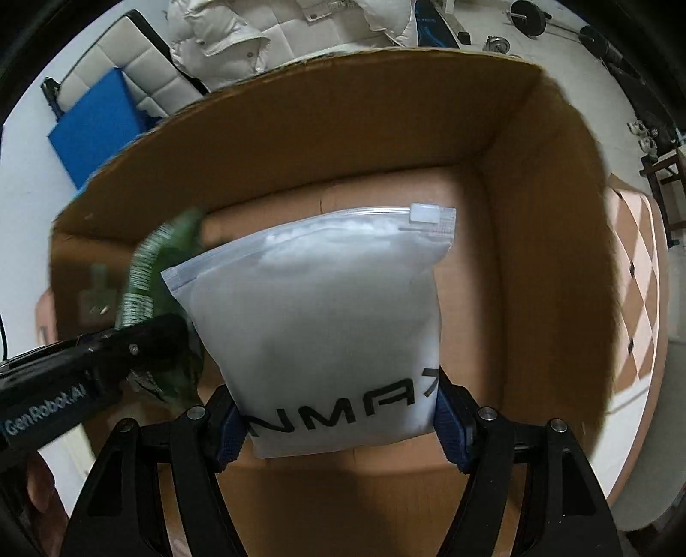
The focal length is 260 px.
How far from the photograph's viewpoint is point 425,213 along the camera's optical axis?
7.5cm

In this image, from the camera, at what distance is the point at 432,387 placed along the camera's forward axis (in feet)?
0.256

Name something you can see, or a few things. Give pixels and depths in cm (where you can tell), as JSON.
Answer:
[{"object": "white zip-lock pouch", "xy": [317, 325], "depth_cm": 7.4}, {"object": "white jacket", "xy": [214, 38]}, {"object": "blue mat", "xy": [94, 133]}, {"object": "green pack", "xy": [154, 274]}, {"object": "checkered tabletop", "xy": [639, 274]}, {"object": "box", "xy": [535, 214], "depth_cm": 11.2}]

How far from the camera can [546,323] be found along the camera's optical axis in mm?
117

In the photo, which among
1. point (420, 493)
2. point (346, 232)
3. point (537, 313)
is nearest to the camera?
point (346, 232)

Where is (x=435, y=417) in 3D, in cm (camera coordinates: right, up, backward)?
(3.4, -4.6, -8.3)

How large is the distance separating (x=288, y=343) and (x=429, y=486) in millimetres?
177

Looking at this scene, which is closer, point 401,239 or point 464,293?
point 401,239

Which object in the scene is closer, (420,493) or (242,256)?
(242,256)

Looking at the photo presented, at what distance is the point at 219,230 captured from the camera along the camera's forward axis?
0.161 m

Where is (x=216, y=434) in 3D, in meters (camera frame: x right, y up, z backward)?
(-0.037, -0.042, -0.064)

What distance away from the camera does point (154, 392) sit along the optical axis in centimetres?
9.7

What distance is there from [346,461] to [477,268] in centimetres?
16.0

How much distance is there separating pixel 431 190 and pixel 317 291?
11.1cm

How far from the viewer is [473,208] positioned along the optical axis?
5.59 inches

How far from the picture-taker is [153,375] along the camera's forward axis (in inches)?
3.71

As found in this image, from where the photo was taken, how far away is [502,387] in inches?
5.73

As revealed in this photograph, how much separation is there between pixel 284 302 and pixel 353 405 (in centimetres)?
3.9
